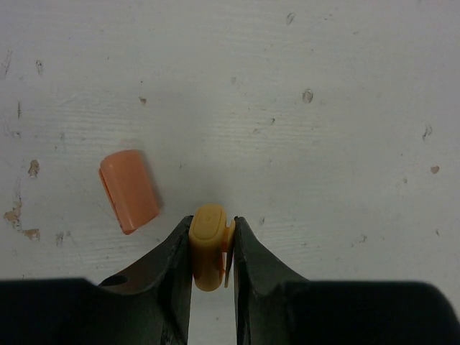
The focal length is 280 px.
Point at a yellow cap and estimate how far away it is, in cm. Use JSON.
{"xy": [210, 233], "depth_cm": 11.4}
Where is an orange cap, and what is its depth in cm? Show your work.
Pixel: (123, 175)
Opposite edges: (114, 153), (144, 224)
Size in pixels = √((144 − 114)² + (224 − 153)²) = 77 px
True size ≈ 4.0 cm
Distance from the camera = focal length × true size / size in pixels = 280 × 4.0 / 77 = 14.5 cm
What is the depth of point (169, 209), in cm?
16.8
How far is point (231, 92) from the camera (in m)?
0.16
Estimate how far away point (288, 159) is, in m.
0.17
